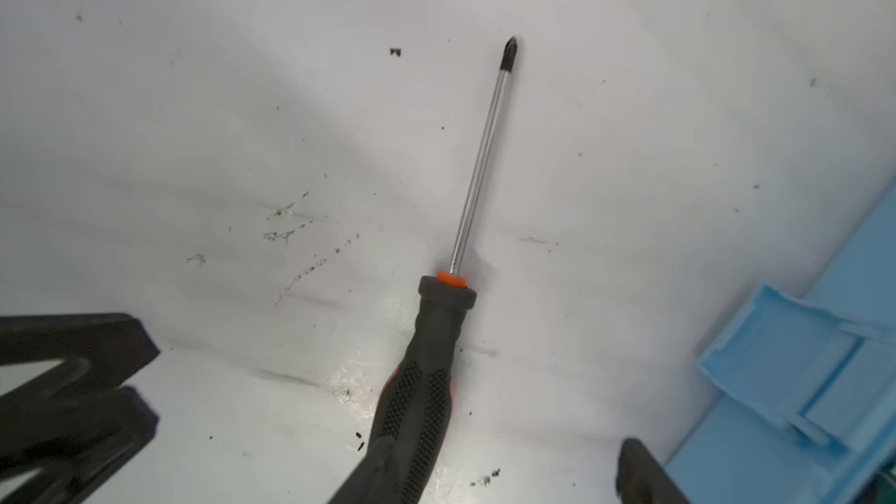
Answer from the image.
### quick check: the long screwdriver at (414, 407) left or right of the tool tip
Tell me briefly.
Left.

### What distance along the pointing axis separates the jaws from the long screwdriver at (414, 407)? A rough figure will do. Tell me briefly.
About 2 inches, forward only.

